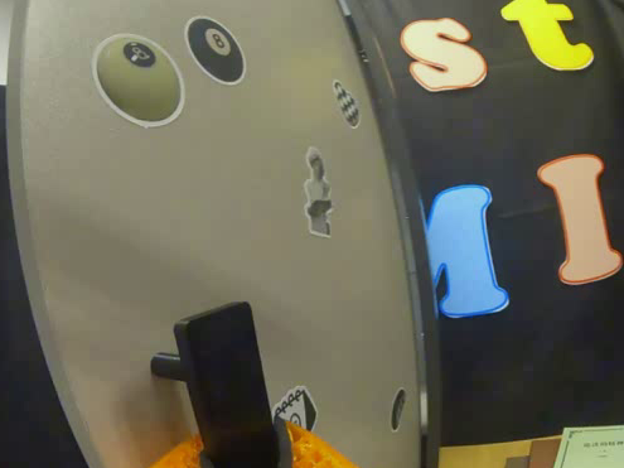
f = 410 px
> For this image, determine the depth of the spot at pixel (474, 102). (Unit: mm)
Around 812 millimeters
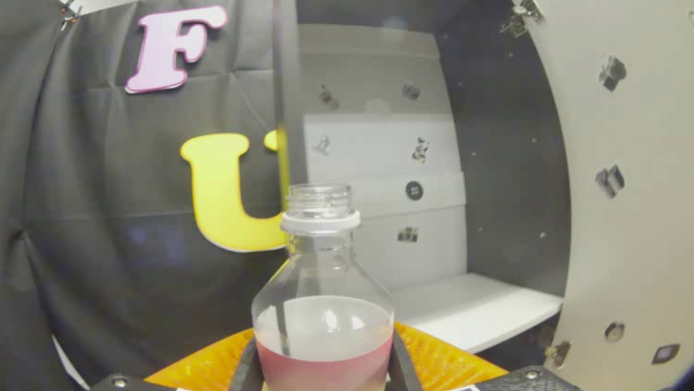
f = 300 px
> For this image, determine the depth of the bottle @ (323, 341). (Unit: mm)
Around 100 millimeters
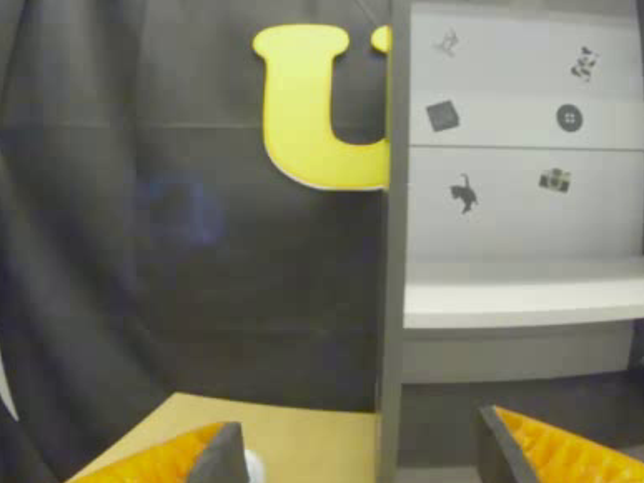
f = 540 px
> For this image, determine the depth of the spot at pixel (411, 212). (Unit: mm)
Around 753 millimeters
